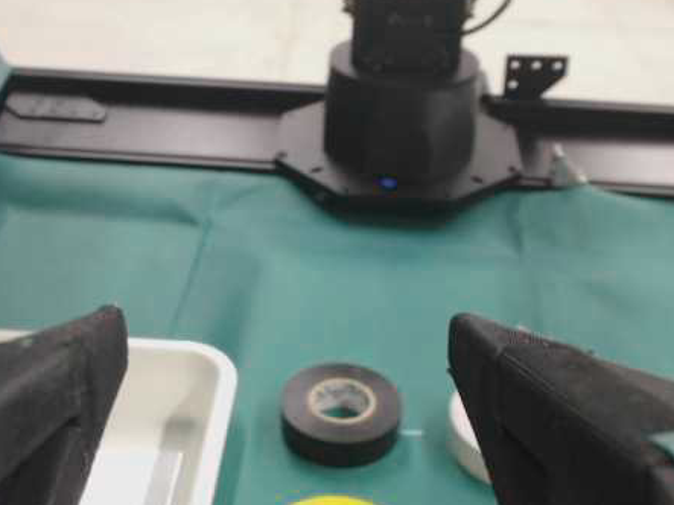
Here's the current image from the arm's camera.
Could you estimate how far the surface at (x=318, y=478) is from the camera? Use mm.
approx. 509 millimeters
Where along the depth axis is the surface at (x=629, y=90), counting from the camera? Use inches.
approx. 116.0 inches
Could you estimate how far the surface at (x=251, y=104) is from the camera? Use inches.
approx. 37.5 inches
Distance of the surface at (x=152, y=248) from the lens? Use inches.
approx. 28.1 inches
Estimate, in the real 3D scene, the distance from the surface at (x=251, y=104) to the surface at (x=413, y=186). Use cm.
approx. 24.8 centimeters
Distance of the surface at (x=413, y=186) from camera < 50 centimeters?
no
